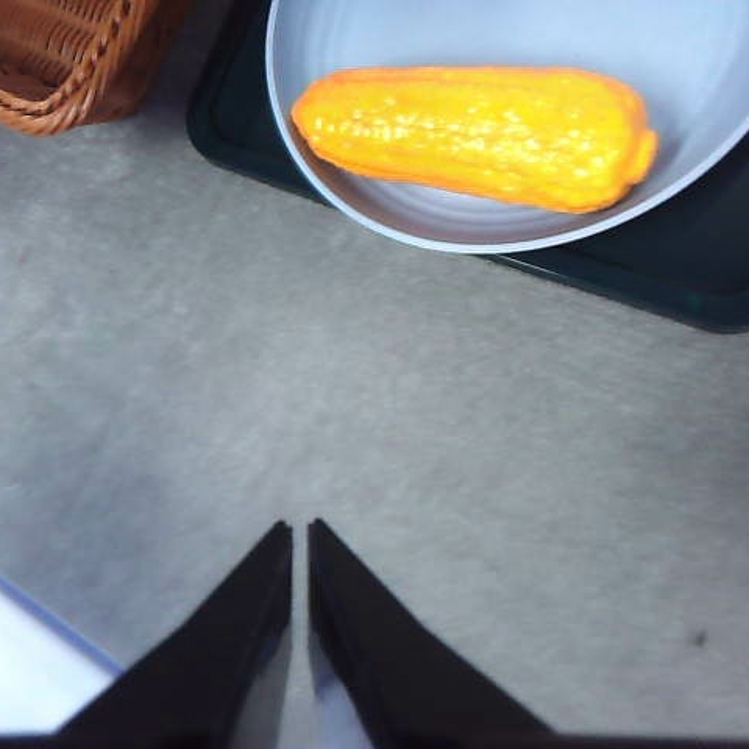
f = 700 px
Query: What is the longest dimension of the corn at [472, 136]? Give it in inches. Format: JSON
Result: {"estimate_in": 5.4}
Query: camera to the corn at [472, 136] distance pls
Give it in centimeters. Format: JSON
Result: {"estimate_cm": 25.1}
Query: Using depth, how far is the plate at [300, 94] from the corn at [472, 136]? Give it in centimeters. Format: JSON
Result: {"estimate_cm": 8.7}
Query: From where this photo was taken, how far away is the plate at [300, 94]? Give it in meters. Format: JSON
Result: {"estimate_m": 0.303}
